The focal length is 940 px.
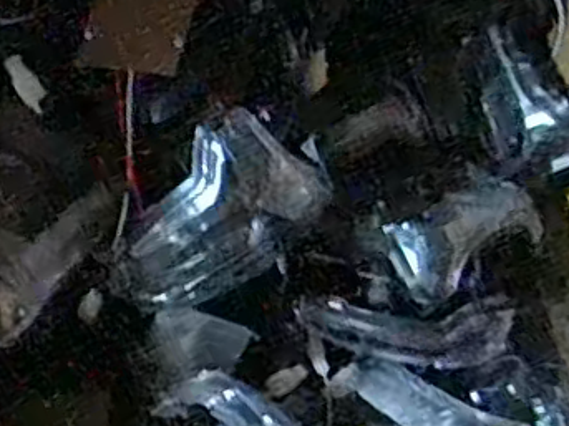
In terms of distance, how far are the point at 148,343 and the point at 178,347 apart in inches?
0.91

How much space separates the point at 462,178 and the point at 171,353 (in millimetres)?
224

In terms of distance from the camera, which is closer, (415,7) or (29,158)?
(29,158)

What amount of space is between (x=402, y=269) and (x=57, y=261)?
0.198 m

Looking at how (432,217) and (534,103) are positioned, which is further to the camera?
(534,103)

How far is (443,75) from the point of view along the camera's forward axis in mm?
645

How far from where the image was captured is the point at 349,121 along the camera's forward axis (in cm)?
65.2

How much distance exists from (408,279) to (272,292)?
101mm

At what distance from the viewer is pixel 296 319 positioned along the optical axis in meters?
0.599

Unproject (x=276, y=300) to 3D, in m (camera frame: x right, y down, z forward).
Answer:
(-0.006, 0.057, 0.606)

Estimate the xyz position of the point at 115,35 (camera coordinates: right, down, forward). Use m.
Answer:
(-0.107, -0.112, 0.591)

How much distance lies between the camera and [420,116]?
65.1cm

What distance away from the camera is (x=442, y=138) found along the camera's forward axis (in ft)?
2.115

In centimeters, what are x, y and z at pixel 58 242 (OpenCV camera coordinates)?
(-13.1, 1.7, 53.6)

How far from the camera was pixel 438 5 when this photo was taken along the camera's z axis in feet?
2.101

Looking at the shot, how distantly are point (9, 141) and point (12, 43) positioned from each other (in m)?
0.061

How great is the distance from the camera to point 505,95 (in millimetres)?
623

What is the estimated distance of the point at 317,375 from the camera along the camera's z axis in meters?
0.637

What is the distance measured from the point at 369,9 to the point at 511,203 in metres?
0.168

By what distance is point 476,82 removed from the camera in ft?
2.086
